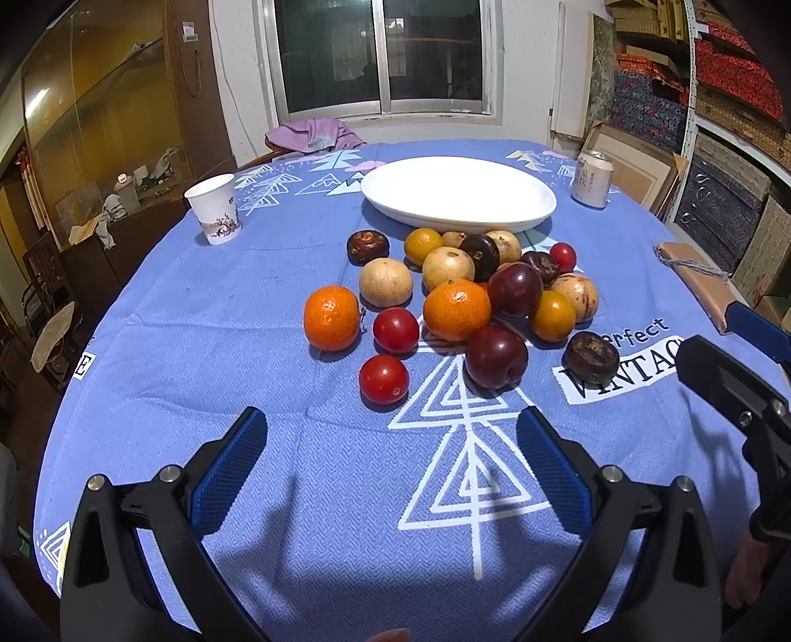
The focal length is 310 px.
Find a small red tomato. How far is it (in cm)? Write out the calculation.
Position in the image: (383, 379)
Endpoints: (383, 354), (383, 407)
Size in the image = 407 - 354 = 53 px
Real size ~ 3.2 cm
Depth = focal length * real size / size in the image = 310 * 3.2 / 53 = 18.7 cm
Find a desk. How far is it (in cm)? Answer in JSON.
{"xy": [173, 356], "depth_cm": 22.1}
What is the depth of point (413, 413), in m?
0.182
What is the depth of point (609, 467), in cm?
6.4
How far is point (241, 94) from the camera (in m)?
1.024
